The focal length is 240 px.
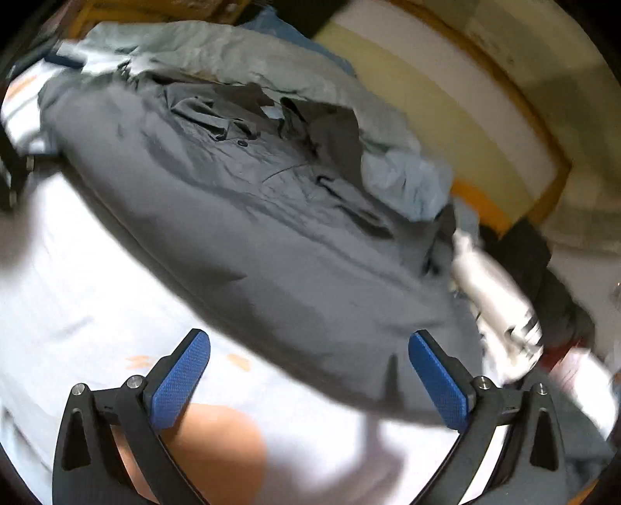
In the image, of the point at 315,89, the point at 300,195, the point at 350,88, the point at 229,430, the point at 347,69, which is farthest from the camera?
the point at 347,69

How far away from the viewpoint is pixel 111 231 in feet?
0.35

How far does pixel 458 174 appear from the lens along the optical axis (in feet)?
3.13

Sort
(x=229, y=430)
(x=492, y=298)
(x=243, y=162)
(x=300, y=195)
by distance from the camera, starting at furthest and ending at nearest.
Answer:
(x=492, y=298)
(x=300, y=195)
(x=243, y=162)
(x=229, y=430)

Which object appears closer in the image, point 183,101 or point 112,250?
point 112,250

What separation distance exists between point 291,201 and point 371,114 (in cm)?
71.2

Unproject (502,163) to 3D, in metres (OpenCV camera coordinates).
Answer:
(0.981, -0.503, 0.846)

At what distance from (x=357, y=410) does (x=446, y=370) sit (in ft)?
0.25

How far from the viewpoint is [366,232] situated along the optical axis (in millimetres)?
292

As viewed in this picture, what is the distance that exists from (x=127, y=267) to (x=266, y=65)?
0.78 m

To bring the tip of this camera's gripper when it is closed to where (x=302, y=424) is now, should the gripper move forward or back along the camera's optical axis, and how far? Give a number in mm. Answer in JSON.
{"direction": "back", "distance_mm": 25}

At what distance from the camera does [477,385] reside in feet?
0.20

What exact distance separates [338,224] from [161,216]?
189 mm

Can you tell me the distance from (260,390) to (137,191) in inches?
4.77

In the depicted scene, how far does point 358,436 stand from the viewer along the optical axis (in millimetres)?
113

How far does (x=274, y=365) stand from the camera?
12.0 cm

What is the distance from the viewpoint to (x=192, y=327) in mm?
108

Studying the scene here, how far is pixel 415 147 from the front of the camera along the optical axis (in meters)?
0.70

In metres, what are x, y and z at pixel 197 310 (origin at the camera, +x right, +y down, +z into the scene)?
(-0.060, 0.026, 0.115)

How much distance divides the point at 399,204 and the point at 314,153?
0.914 feet

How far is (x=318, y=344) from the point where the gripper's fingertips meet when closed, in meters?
0.02

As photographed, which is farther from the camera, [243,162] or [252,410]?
[243,162]

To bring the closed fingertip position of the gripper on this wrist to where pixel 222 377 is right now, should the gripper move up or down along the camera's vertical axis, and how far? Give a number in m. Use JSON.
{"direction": "down", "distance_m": 0.019}

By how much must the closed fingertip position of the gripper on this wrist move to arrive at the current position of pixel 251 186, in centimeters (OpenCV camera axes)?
(-5.1, -10.0, 6.2)

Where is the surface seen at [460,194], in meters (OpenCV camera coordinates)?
(0.641, -0.287, 0.843)

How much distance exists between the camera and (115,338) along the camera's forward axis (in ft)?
0.26
